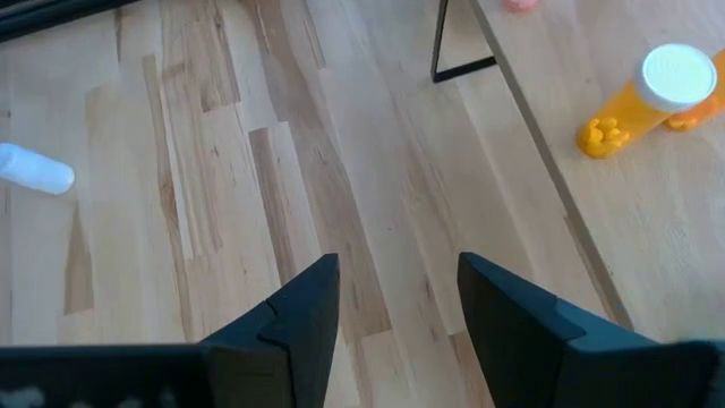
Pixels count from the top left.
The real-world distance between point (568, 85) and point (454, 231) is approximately 165 mm.
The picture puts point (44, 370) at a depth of 35 mm.
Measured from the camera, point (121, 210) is 372 mm away.
